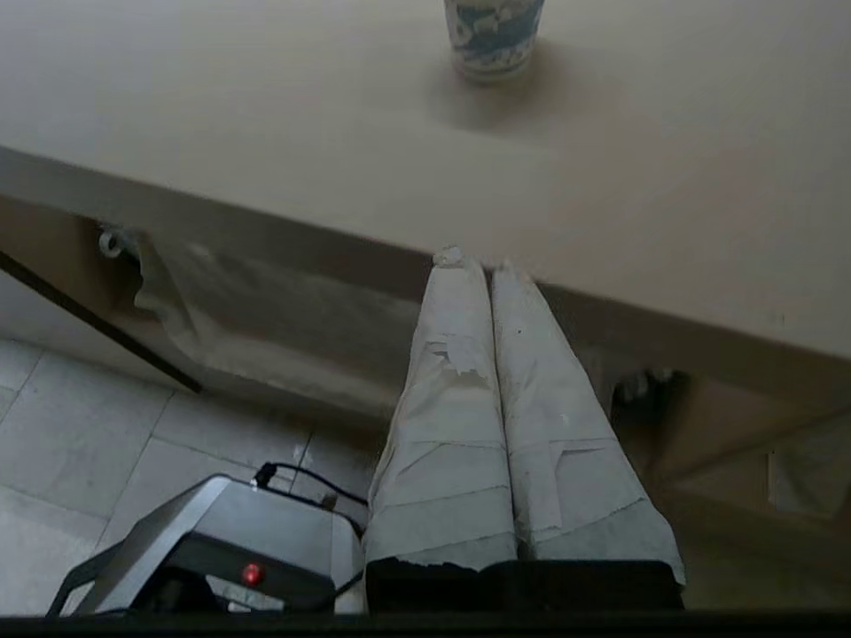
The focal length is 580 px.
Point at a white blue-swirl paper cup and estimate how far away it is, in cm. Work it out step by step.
Location: (492, 25)
Edges: (450, 40), (534, 40)
Size in pixels = 534 - 450 = 84 px
Actual size ≈ 5.2 cm
Distance from the camera = focal length · actual size / size in pixels = 580 · 5.2 / 84 = 35.9 cm
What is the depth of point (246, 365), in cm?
82.8
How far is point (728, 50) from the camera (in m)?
0.37
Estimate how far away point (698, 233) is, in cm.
31.8
